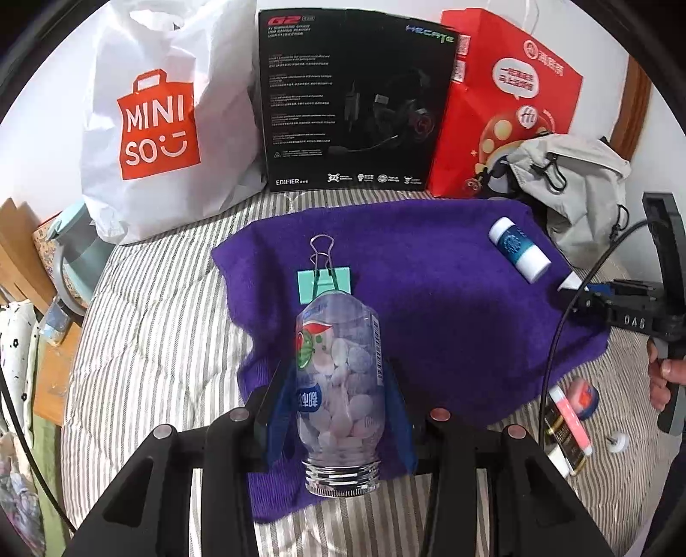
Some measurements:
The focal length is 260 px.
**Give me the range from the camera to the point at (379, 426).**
The point at (379, 426) sits about 9.1 cm away.

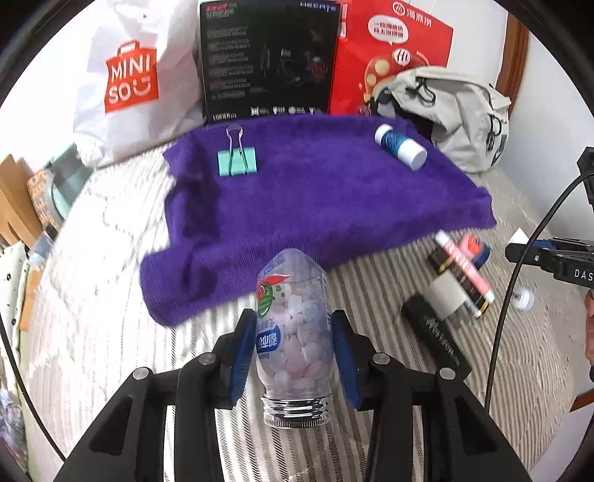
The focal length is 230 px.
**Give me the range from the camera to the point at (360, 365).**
The point at (360, 365) sits about 7.1 cm away.

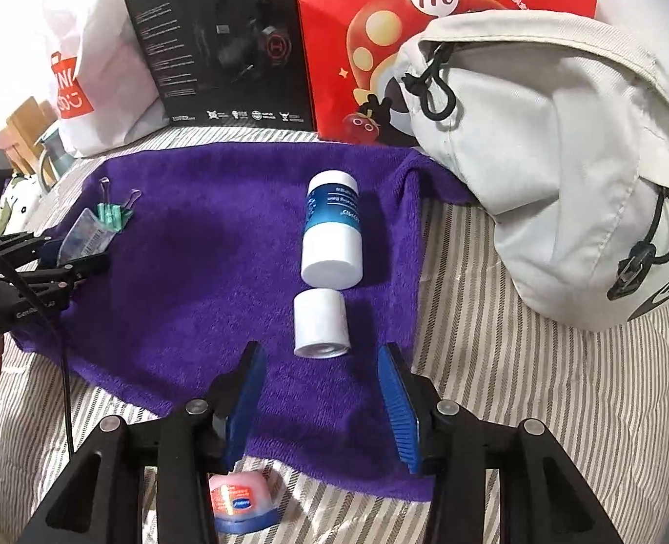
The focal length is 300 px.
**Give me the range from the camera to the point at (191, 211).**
The point at (191, 211) sits about 23.7 cm away.

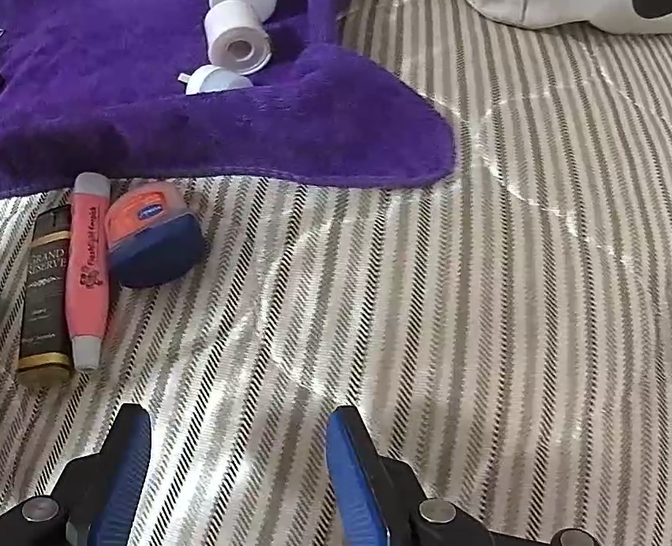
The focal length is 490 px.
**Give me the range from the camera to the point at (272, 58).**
The point at (272, 58) sits about 22.4 cm away.

